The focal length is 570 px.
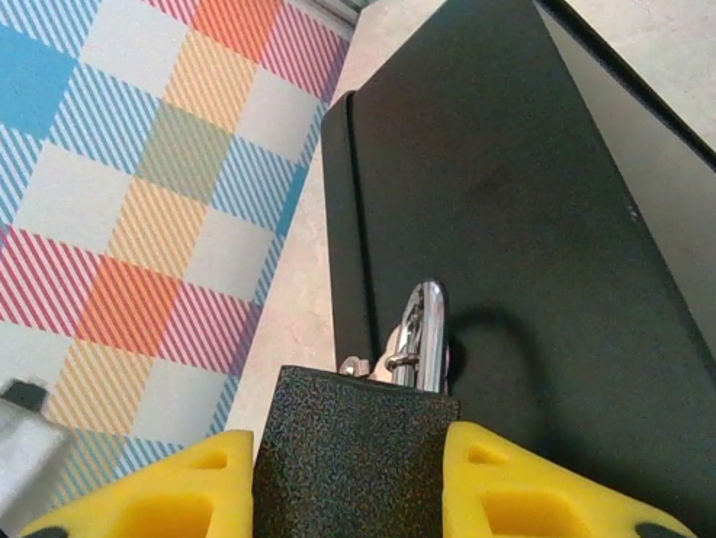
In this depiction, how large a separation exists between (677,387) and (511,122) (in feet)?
0.236

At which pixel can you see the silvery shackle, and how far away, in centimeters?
[420,326], 11.4 centimeters

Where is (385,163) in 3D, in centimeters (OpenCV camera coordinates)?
(0.8, -3.2, 17.3)

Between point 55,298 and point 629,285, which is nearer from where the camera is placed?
point 629,285

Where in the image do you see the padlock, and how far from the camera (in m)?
[344,457], 0.088 m

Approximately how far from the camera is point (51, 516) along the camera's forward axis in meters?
0.066

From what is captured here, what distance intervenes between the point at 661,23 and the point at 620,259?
28.6 centimetres

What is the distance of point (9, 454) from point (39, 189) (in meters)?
0.506

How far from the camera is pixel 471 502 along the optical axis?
2.72 inches

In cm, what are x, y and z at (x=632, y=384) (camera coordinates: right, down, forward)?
(4.4, 1.8, 9.3)

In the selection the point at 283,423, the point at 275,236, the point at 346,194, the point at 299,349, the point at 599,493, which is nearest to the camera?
the point at 599,493

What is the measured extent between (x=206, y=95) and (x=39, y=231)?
0.225 metres

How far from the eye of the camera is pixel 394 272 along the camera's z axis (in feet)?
0.501

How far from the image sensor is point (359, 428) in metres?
0.090

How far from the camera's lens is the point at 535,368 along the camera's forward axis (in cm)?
10.9

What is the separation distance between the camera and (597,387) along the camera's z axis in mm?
98

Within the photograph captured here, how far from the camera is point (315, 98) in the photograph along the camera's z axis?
69.3cm

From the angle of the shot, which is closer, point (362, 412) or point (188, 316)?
point (362, 412)

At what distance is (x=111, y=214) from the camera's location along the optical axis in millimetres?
573
